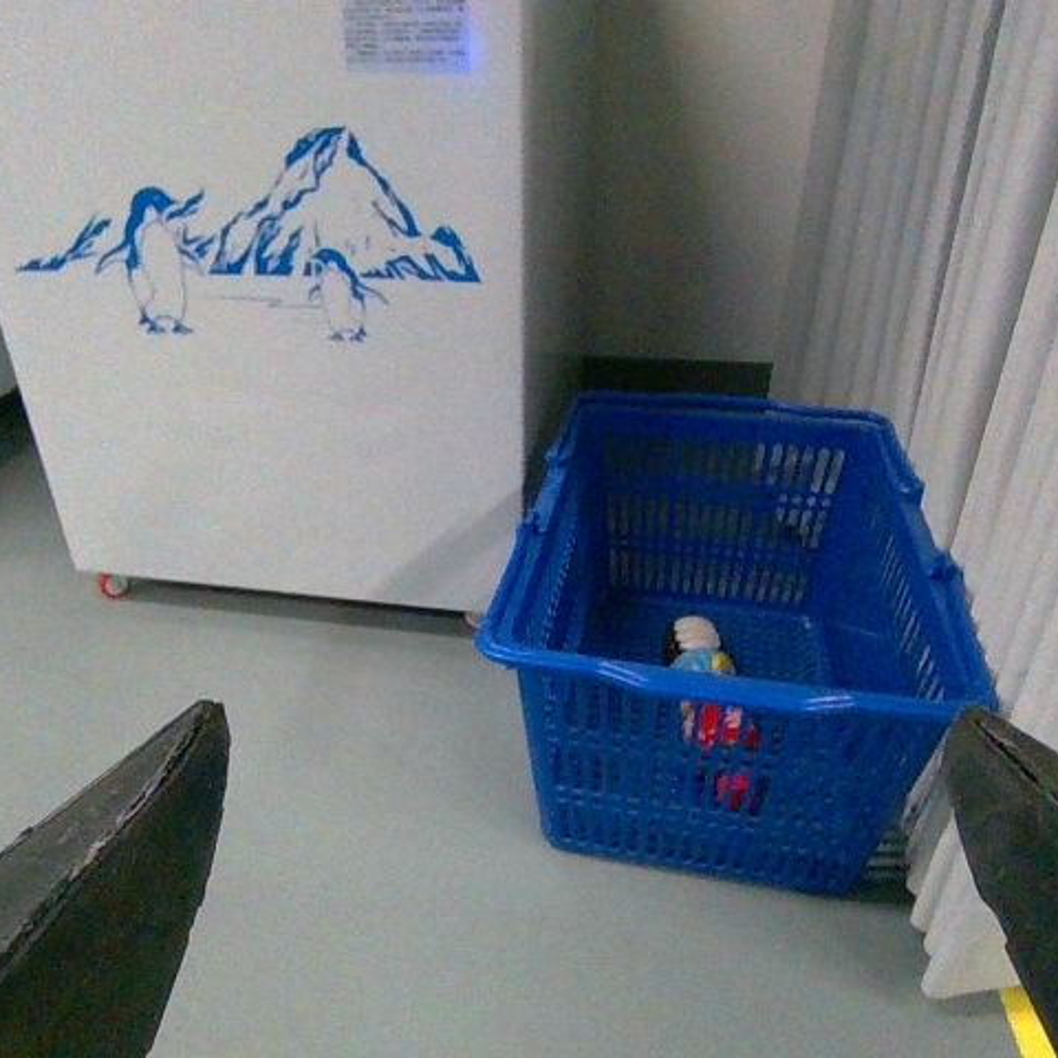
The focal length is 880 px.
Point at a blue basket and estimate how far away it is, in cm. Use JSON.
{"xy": [759, 516], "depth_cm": 93.1}
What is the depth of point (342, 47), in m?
0.653
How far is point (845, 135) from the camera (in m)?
1.003
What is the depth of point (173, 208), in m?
0.740
